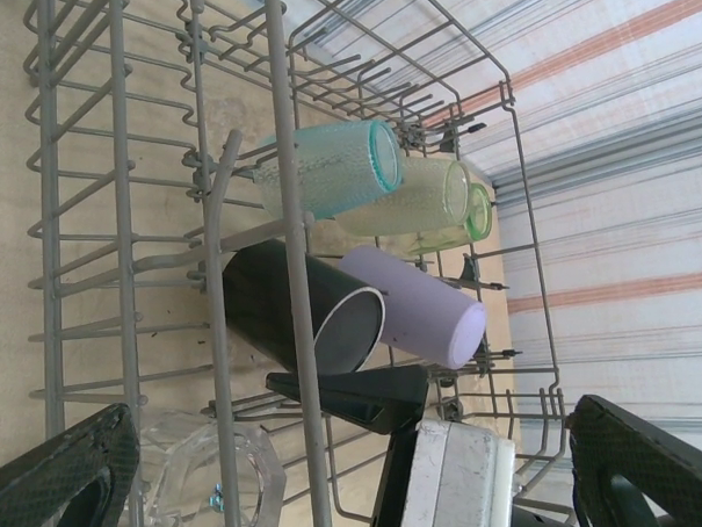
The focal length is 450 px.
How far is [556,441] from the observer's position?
2.713 ft

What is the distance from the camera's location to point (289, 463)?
395mm

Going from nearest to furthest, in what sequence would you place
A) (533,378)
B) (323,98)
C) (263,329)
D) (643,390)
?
(263,329) → (323,98) → (643,390) → (533,378)

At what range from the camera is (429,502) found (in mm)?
129

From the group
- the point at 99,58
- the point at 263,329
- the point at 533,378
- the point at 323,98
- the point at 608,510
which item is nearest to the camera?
the point at 608,510

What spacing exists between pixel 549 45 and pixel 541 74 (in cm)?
5.9

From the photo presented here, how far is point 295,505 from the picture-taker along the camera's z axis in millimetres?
394

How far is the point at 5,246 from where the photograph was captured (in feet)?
0.877

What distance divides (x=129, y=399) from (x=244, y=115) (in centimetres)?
34.1

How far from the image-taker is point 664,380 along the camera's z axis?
743 mm

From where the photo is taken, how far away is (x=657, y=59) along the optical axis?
2.076 ft

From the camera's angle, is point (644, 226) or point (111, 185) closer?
point (111, 185)

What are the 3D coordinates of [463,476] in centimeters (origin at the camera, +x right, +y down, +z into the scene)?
(3.3, 6.2, 13.1)

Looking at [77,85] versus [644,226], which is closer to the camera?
[77,85]

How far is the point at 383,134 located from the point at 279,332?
166 millimetres

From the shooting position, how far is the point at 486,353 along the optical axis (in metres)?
0.568

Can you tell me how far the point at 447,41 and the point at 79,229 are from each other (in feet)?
1.632

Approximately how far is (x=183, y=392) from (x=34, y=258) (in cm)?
13.6

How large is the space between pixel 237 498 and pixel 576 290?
2.802 ft

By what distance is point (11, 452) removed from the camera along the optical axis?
250 millimetres

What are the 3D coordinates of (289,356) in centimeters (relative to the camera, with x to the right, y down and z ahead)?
(-3.9, 6.0, 28.8)

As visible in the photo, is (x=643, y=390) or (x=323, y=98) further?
(x=643, y=390)

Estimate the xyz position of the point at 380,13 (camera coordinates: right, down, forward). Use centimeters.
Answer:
(3.5, -30.0, 54.1)
